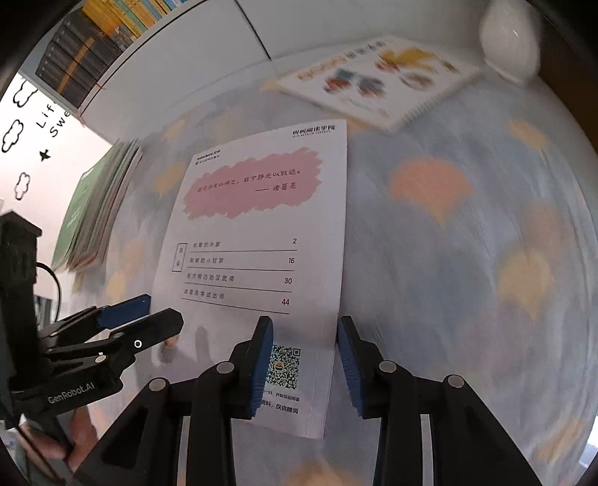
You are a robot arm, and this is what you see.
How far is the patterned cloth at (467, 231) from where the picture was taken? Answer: Looks like 0.122 m.
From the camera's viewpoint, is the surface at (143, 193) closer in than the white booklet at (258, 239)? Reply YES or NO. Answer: NO
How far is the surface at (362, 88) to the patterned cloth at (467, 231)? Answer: approx 0.180 m
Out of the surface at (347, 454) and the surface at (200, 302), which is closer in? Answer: Going with the surface at (347, 454).
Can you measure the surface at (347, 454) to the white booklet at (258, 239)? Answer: Just about 0.160 m.
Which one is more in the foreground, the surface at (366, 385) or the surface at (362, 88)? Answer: Looks like the surface at (366, 385).
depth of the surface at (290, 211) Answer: It's roughly 0.166 m from the lens.
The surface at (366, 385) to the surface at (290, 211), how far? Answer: It comes to 0.129 m.
